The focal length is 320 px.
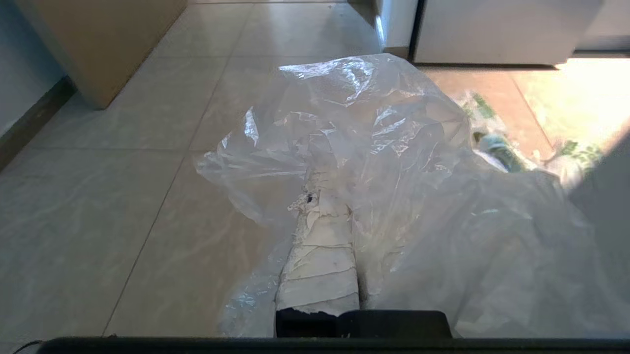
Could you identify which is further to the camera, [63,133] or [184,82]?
[184,82]

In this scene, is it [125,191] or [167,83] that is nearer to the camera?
[125,191]

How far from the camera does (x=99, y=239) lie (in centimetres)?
86.4

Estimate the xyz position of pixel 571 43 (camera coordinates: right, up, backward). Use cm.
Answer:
(101.8, 53.8, -124.2)

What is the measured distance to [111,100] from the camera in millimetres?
1266

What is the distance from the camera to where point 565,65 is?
135.0 cm

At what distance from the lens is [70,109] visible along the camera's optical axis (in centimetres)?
124.6

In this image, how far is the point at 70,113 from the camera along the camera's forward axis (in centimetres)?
123.2

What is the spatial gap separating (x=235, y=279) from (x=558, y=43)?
4.854ft

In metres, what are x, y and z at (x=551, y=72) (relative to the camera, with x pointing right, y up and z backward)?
(0.997, 0.451, -1.321)

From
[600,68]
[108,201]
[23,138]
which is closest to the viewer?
[108,201]

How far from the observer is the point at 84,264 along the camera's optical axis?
0.818 metres

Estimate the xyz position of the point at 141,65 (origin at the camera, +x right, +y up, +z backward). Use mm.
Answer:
(-794, 521, -1445)

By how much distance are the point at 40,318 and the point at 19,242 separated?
0.267 metres

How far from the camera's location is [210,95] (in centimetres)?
128.4

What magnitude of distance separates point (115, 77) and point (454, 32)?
1365 mm

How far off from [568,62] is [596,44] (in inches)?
5.70

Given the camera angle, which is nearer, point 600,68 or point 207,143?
point 207,143

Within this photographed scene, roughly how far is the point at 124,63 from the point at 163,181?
0.681m

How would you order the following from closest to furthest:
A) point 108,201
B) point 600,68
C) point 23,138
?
1. point 108,201
2. point 23,138
3. point 600,68

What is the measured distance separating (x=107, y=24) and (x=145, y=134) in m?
0.490

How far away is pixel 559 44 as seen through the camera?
1248mm

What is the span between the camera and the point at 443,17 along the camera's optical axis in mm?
1195
